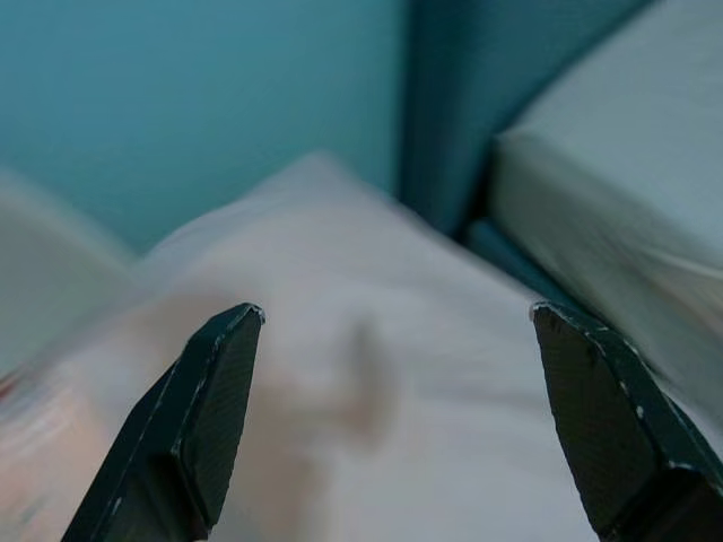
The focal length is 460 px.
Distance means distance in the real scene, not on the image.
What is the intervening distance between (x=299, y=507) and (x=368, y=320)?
0.096 metres

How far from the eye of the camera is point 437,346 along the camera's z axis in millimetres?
238

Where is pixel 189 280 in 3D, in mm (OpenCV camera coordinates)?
(-103, 6, 276)

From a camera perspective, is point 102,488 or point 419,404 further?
point 419,404

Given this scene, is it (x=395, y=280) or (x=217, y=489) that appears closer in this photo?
(x=217, y=489)

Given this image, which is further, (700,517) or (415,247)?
(415,247)

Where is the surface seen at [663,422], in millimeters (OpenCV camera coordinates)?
(46, 23, 69)

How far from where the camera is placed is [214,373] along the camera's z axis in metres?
0.079

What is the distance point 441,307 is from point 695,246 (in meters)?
0.355

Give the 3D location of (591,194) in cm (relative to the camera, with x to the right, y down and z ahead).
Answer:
(25.3, -8.3, 50.5)

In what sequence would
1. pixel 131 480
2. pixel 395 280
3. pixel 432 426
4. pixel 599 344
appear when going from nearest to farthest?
pixel 131 480, pixel 599 344, pixel 432 426, pixel 395 280

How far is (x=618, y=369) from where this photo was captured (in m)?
0.078

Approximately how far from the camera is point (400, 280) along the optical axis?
0.872ft

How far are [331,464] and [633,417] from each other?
0.161m

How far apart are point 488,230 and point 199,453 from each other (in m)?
0.701

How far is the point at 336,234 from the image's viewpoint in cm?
29.1

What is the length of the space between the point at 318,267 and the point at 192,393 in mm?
200

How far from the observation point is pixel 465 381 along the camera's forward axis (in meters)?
0.225

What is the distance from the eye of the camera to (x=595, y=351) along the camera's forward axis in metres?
0.083

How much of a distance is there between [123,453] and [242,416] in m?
0.032

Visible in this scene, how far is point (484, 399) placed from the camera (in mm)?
218

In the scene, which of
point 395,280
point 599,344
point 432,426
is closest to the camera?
point 599,344

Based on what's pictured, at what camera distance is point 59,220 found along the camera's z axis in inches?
11.89
